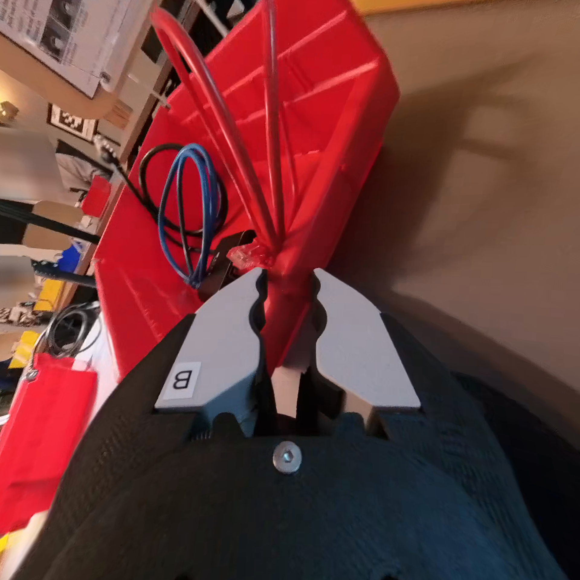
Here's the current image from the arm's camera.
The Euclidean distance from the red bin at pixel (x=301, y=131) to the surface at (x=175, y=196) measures 206mm.
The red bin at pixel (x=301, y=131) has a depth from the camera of 204mm.
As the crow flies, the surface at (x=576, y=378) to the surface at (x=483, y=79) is 167mm.
